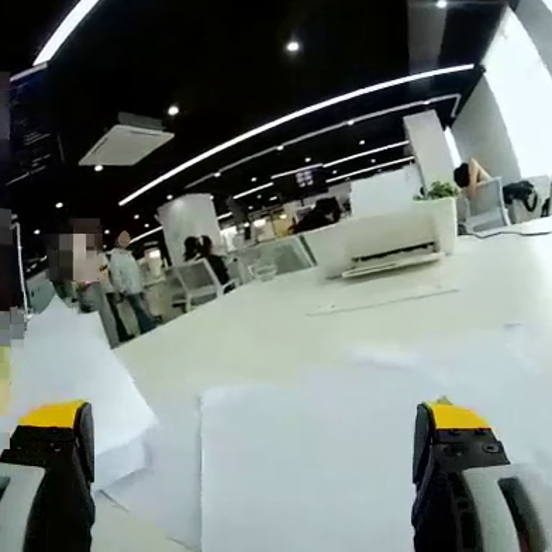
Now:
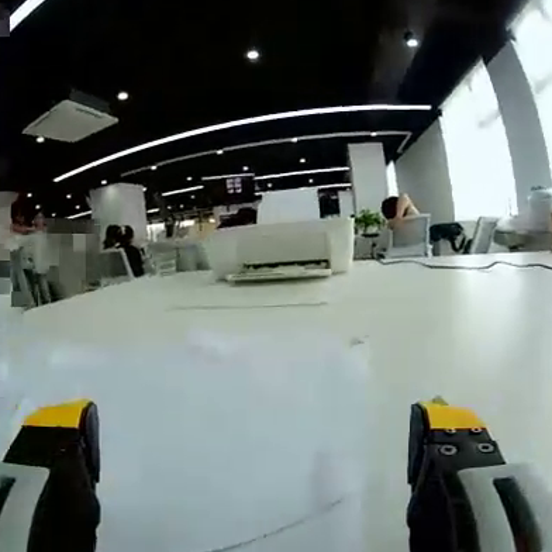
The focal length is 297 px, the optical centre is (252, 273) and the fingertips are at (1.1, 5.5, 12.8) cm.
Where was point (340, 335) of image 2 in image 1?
[487, 324]
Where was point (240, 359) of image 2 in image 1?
[403, 365]
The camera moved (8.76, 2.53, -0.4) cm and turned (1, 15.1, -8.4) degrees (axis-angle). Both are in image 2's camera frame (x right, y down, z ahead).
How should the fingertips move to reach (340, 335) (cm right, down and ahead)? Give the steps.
In image 1: (487, 324)
Lens distortion: too large to triangulate
Depth by eye ~ 31.7 cm
Right of the camera ~ 9.7 cm
Down from the camera ~ 6.9 cm
Offset = (right, down, depth) - fingertips = (9.7, 6.9, 31.7) - (1.1, 5.5, 12.8) = (8.6, 1.4, 18.9) cm
Between the fingers? no
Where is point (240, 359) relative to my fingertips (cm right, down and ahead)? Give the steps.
In image 1: (403, 365)
Lens distortion: too large to triangulate
Depth by eye ~ 28.1 cm
Right of the camera ~ -1.2 cm
Down from the camera ~ 8.4 cm
Offset = (right, down, depth) - fingertips = (-1.2, 8.4, 28.1) - (1.1, 5.5, 12.8) = (-2.3, 2.9, 15.3) cm
Between the fingers? no
